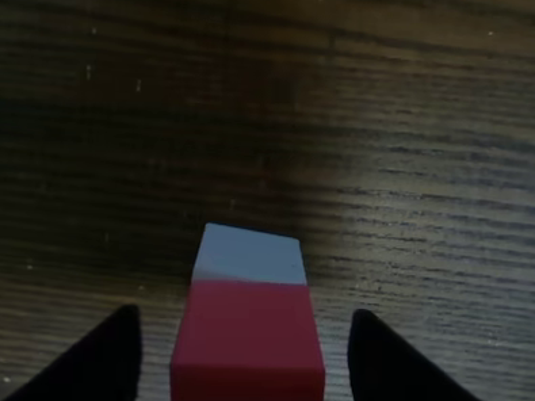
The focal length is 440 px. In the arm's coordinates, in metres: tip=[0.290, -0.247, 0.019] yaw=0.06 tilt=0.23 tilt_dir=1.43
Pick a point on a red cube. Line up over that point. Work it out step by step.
Red cube: pixel (248, 355)
Going straight down, the gripper lands at: (240, 335)
Offset right in the picture: about 0.002 m
Offset up in the picture: about 0.009 m (measured in the arm's xy plane; from this camera angle, the point appears below the landing spot)
Picture right, in the arm's axes = (cos(yaw), sin(yaw)) = (cos(0.06), sin(0.06)) = (0.998, 0.060)
Picture up, in the arm's axes = (-sin(yaw), cos(yaw)) = (-0.060, 0.998)
Move = offset right * picture right + offset up * picture up = 0.002 * (0.998, 0.060) + 0.009 * (-0.060, 0.998) = (0.001, 0.009) m
New position = tip + move = (0.290, -0.247) + (0.001, 0.009) = (0.291, -0.238) m
Length of the move = sqrt(0.001^2 + 0.009^2) = 0.009 m
Lined up before moving (within 0.02 m)? 0.009 < 0.02, so yes
